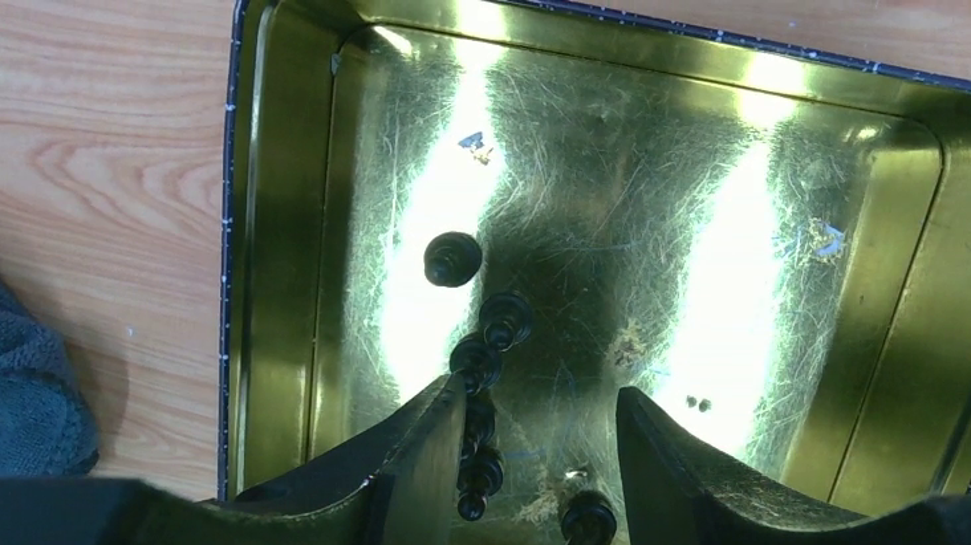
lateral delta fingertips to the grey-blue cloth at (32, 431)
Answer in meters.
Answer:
Around 0.153 meters left.
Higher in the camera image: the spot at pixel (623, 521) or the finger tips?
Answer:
The finger tips are higher in the camera image.
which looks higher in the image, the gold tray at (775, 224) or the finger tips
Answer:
In the image, the gold tray at (775, 224) appears higher than the finger tips.
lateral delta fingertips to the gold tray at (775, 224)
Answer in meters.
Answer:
Around 0.066 meters right.
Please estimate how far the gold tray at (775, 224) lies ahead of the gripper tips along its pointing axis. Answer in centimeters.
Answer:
Around 4.4 centimeters to go.
